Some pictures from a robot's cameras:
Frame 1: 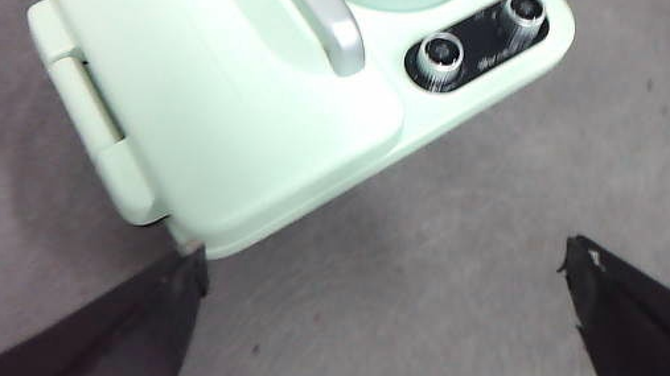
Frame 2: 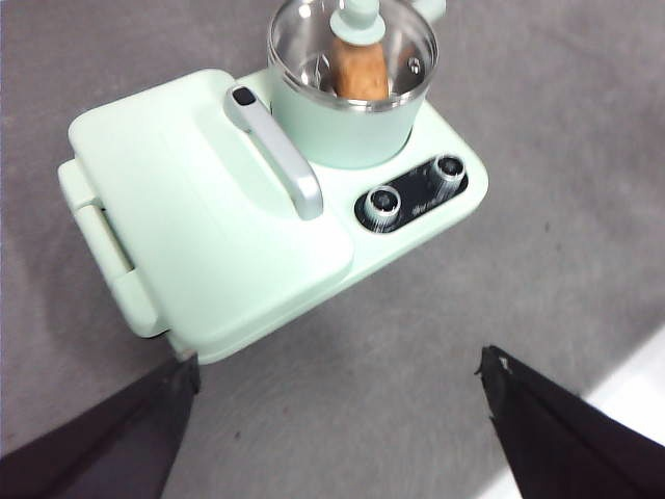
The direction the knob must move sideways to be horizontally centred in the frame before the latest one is left.
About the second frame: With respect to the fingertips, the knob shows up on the right side of the frame.
